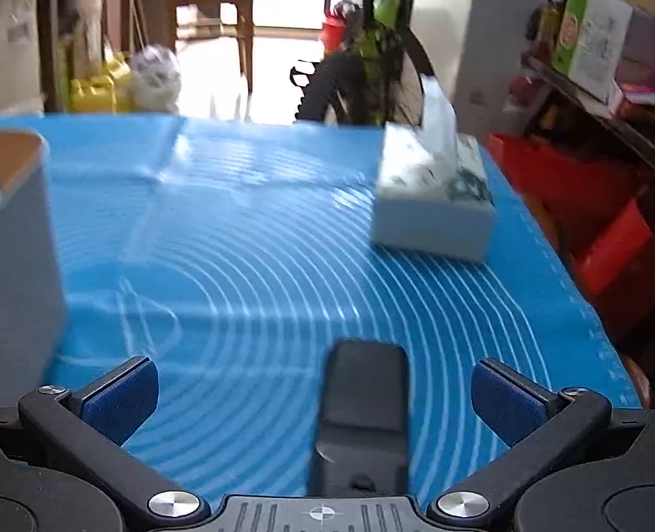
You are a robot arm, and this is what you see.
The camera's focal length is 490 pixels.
[request] Between pixel (54, 178) and pixel (287, 67), what's the distance?
[a] 845.8 cm
[b] 425.6 cm
[c] 107.8 cm
[d] 214.2 cm
[reply] d
[request] Between pixel (48, 281) and pixel (191, 455), what's the distance?
[a] 7.3 cm
[b] 11.7 cm
[c] 2.8 cm
[d] 4.5 cm
[reply] b
[request] Between pixel (128, 89) and pixel (515, 351), what's the distance?
[a] 164.7 cm
[b] 258.9 cm
[reply] a
[request] Tell me the distance from the viewpoint to pixel (191, 455).
[a] 11.0 cm
[b] 21.7 cm
[reply] b
[request] From this vantage point, how far off is pixel (287, 67)?
[a] 370.6 cm
[b] 234.0 cm
[c] 147.7 cm
[d] 93.3 cm
[reply] b
